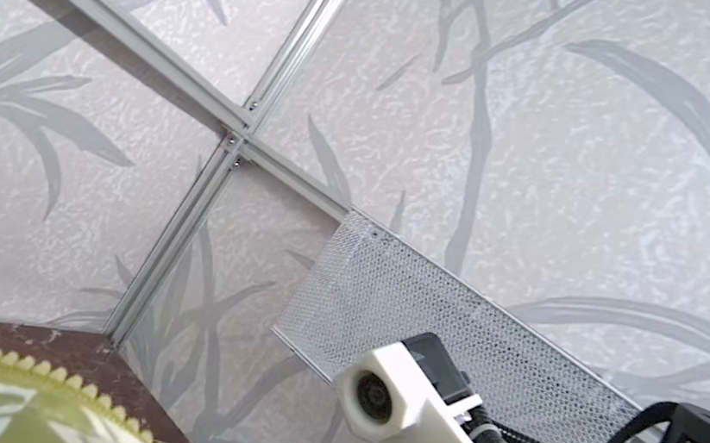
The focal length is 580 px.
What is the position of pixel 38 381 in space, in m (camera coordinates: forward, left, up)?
(0.093, 0.056, -0.027)

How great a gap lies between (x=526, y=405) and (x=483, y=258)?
17.0cm

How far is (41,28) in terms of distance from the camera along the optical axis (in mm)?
565

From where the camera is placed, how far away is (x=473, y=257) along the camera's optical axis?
0.799m

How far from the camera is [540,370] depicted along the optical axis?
0.715 m

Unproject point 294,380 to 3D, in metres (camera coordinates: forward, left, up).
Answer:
(0.827, 0.091, -0.210)

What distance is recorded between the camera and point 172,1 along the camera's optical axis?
696mm

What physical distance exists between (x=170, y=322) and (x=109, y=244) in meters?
0.162

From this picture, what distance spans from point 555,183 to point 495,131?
3.71 inches

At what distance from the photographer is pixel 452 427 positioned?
0.825 feet

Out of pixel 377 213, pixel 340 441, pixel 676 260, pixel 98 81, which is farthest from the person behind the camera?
pixel 377 213

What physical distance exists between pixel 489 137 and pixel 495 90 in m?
0.061

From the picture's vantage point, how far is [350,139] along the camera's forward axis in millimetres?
880

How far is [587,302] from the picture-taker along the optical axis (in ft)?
2.473

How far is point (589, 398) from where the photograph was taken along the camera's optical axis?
2.273 ft

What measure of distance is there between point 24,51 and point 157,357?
1.662 feet

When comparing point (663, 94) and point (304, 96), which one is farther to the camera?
point (304, 96)

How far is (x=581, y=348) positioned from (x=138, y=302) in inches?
24.26

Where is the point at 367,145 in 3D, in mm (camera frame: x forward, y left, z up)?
(871, -10, 103)

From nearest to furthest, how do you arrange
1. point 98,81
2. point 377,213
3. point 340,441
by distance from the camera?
1. point 98,81
2. point 340,441
3. point 377,213

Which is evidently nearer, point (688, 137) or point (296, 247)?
point (688, 137)

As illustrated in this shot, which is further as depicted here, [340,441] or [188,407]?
[188,407]

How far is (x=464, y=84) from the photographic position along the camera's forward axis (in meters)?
0.851
